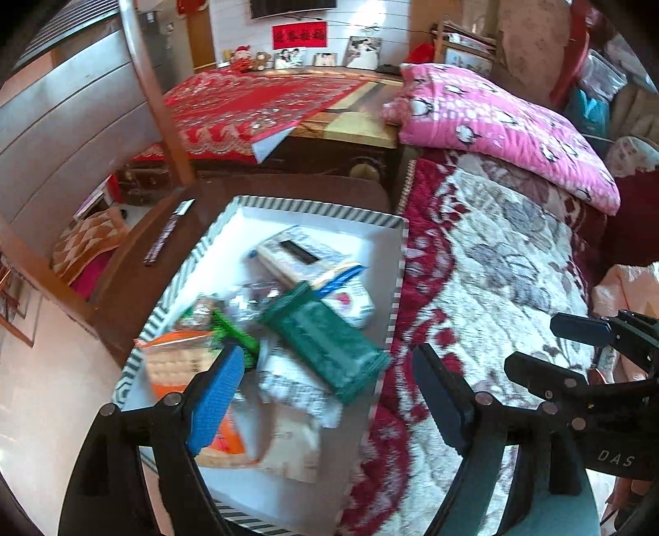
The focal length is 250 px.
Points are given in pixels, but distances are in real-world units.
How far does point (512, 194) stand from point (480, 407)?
0.466 meters

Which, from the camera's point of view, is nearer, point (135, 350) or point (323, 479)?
point (323, 479)

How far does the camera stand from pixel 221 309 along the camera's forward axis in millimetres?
209

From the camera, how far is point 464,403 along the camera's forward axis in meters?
0.068

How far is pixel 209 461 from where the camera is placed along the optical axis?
0.460ft

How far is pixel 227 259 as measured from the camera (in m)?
0.294

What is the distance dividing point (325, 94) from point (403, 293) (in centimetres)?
79.0

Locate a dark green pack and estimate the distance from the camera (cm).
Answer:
[325, 338], 18.2 cm

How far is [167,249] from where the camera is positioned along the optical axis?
1.045ft

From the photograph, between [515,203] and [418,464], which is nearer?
[418,464]

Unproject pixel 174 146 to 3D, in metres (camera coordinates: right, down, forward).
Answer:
(-0.279, -0.236, 0.351)

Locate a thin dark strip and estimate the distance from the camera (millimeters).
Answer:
(165, 239), 324 millimeters

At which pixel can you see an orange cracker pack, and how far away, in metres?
(177, 363), 0.144 metres

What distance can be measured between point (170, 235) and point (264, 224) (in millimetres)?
159

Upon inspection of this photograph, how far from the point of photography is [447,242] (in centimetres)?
32.1

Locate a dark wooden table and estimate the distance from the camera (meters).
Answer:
[136,280], 0.287 meters

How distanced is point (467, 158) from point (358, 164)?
10.44 inches

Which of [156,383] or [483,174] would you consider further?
[483,174]

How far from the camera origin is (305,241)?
269 mm

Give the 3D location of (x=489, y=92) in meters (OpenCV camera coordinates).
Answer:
(0.365, -0.421, 0.371)

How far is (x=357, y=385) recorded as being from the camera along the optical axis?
0.164 metres

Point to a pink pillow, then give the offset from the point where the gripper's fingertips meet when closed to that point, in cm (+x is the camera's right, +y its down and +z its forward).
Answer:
(503, 128), offset (33.5, -32.1, 20.6)
